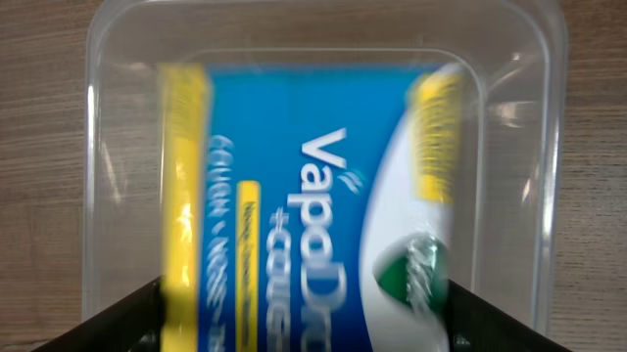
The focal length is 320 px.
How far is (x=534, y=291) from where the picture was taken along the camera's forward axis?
176 millimetres

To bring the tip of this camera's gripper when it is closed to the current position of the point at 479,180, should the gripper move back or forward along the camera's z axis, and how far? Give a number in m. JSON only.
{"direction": "forward", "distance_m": 0.083}

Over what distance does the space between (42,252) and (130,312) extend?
199 mm

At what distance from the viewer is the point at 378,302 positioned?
0.082 m

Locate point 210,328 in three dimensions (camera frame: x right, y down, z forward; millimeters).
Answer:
(-27, 41, 84)

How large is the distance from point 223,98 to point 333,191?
39 mm

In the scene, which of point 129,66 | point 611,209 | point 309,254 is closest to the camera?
point 309,254

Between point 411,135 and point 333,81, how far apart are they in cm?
2.6

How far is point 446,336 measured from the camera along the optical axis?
3.26 inches

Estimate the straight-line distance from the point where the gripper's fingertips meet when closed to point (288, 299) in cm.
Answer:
1.3

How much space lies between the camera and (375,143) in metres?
0.084

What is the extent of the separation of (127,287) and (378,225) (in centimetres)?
19.1

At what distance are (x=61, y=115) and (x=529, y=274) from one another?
0.301 meters

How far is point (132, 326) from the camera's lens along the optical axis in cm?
7.0

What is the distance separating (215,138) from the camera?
87mm

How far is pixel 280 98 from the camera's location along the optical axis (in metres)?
0.087

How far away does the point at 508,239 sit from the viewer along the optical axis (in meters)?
0.177

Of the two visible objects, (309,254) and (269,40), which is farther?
(269,40)

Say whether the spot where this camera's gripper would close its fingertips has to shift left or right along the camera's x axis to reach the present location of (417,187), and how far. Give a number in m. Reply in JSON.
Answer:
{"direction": "right", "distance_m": 0.028}

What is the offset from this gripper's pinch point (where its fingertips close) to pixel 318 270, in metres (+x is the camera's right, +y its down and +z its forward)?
(0.002, -0.010, -0.012)

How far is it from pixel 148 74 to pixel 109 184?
0.074m

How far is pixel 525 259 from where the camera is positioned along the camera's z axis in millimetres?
176

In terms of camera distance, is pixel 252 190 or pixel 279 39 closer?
pixel 252 190

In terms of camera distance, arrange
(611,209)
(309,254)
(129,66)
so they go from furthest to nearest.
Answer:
(129,66)
(611,209)
(309,254)

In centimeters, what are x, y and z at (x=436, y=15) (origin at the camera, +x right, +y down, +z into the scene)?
(7.1, -9.0, 17.8)

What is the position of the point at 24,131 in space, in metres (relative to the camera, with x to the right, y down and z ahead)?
(-0.190, -0.029, 0.208)

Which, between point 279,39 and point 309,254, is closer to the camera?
point 309,254
